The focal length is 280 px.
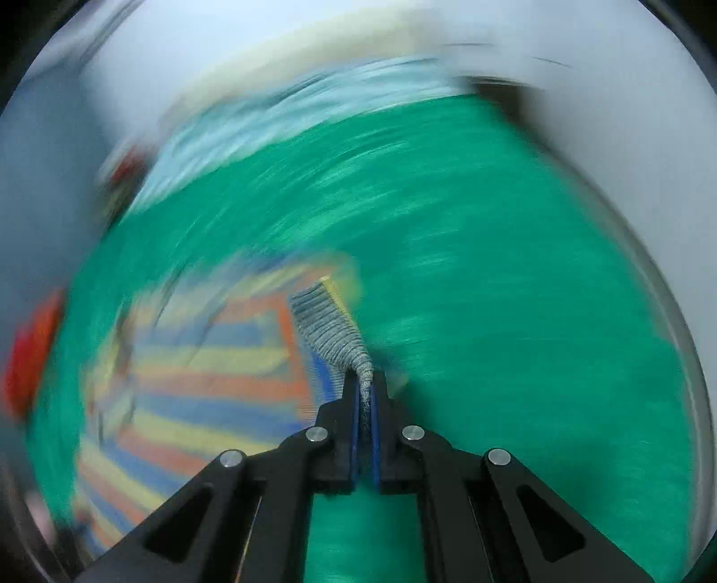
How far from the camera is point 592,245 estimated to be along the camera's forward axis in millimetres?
178

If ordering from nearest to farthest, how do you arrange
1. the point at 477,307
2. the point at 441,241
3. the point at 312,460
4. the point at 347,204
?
1. the point at 312,460
2. the point at 477,307
3. the point at 441,241
4. the point at 347,204

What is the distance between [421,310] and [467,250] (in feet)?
0.24

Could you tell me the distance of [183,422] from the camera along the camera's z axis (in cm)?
19.1

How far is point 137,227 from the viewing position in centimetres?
70.2

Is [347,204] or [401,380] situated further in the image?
[347,204]

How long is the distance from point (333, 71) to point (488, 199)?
1.33 meters

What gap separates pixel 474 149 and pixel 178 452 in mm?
522

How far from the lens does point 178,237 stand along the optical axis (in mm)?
459

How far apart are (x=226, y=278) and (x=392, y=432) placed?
284mm

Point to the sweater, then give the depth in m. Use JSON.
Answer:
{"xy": [201, 367], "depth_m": 0.223}

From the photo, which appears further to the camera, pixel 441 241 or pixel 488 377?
pixel 441 241

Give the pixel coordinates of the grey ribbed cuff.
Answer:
(331,327)

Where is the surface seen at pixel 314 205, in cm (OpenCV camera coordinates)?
(-6.6, -13.6, 35.2)

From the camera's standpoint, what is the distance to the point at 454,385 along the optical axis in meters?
0.16

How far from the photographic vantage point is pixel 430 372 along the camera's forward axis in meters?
0.17

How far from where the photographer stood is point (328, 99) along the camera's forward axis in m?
0.95

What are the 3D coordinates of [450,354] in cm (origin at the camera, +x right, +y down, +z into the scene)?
(5.8, 3.2, 17.3)

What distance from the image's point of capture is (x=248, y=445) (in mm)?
169
